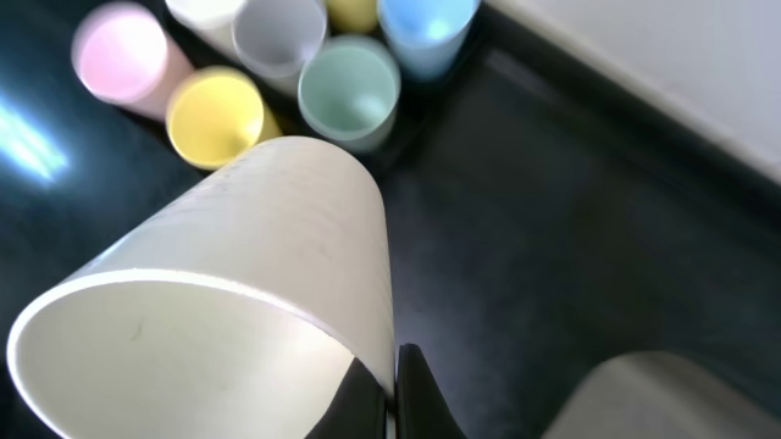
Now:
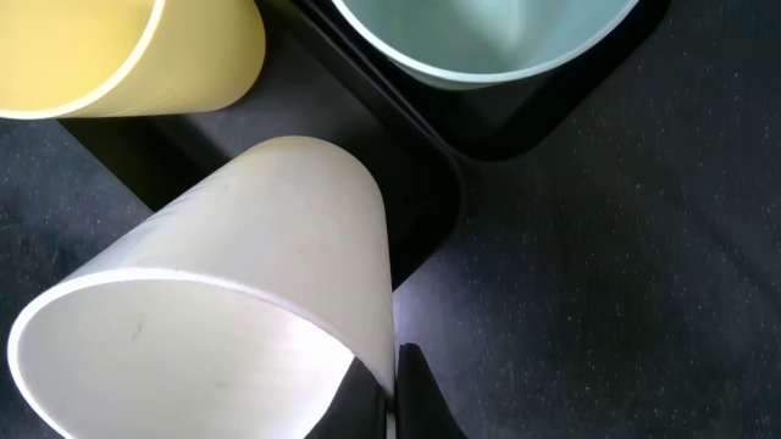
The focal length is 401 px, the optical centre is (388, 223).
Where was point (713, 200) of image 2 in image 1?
[492, 176]
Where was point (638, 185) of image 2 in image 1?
[457, 175]
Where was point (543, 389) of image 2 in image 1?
[436, 283]
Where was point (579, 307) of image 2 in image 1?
[444, 236]
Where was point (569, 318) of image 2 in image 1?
[440, 243]
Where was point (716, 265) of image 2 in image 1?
[503, 206]
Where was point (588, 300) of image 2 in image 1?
[447, 232]
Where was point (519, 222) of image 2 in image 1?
[406, 199]
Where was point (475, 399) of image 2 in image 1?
[402, 293]
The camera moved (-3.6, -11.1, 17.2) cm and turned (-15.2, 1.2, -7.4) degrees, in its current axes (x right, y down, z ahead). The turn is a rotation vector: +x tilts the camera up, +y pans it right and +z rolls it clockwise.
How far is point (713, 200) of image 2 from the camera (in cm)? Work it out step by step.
Same point in image 1: (492, 176)
Lens distortion: small
Corrected for the turn = (492, 176) rotated by (15.2, -1.2, 7.4) degrees = (502, 77)
Parallax in x = 502 - 713 = -211 px
Pixels from centre = 502 - 388 = 114 px
Depth = (focal length × move right - pixels from centre × move ahead) / parallax = (401 × (-3.6) - 114 × 17.2) / (-211) = (-1443.6 - 1960.8) / (-211) = -3404.4 / (-211) = 16.1 cm
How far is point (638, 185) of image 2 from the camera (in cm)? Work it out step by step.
Same point in image 1: (457, 175)
Lens distortion: small
Corrected for the turn = (457, 175) rotated by (15.2, -1.2, 7.4) degrees = (466, 71)
Parallax in x = 466 - 638 = -172 px
Pixels from centre = 466 - 388 = 78 px
Depth = (focal length × move right - pixels from centre × move ahead) / parallax = (401 × (-3.6) - 78 × 17.2) / (-172) = (-1443.6 - 1341.6) / (-172) = -2785.2 / (-172) = 16.2 cm
